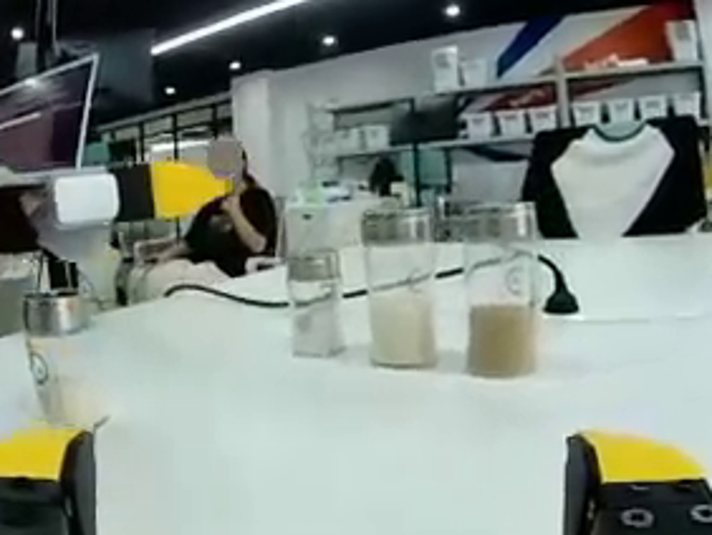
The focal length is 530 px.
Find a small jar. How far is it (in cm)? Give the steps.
Position in the image: (400, 253)
Opposite edges: (369, 287), (433, 287)
Size in pixels = 433 - 369 = 64 px
Real size ~ 4.8 cm
Depth = focal length * real size / size in pixels = 530 * 4.8 / 64 = 39.8 cm
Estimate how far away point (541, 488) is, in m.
0.206
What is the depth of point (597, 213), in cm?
108.7
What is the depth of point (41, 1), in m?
0.796
